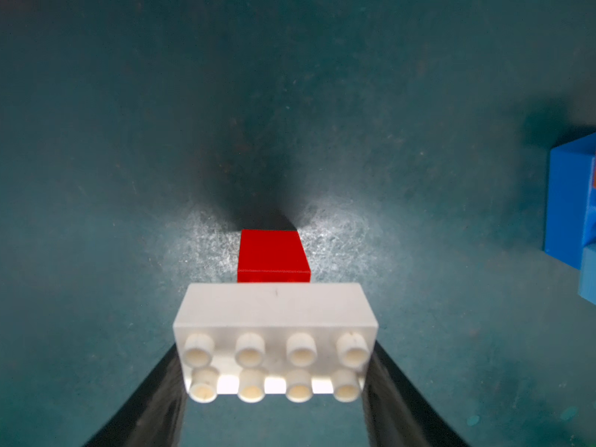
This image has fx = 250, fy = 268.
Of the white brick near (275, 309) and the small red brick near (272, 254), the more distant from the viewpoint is the small red brick.
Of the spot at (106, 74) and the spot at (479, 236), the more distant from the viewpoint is the spot at (479, 236).
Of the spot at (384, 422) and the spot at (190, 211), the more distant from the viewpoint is the spot at (190, 211).
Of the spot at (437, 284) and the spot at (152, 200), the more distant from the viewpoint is the spot at (437, 284).
